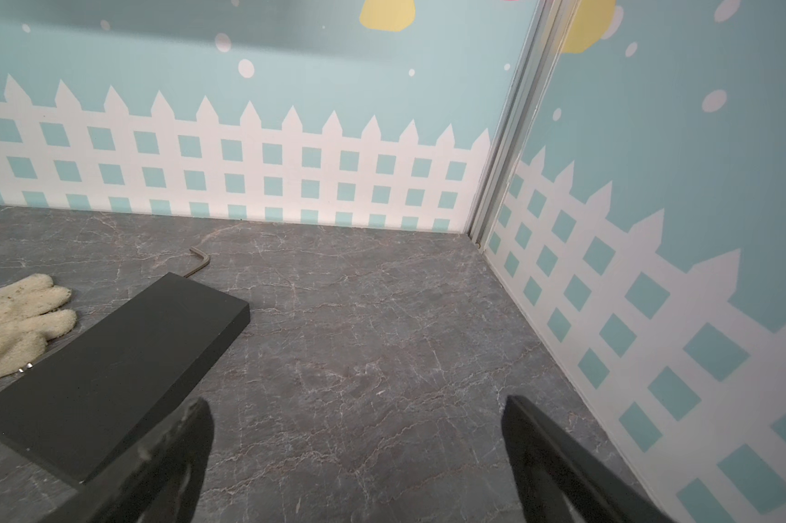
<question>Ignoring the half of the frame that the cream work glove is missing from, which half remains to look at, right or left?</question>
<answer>left</answer>
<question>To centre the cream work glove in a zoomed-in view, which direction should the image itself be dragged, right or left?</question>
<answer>right</answer>
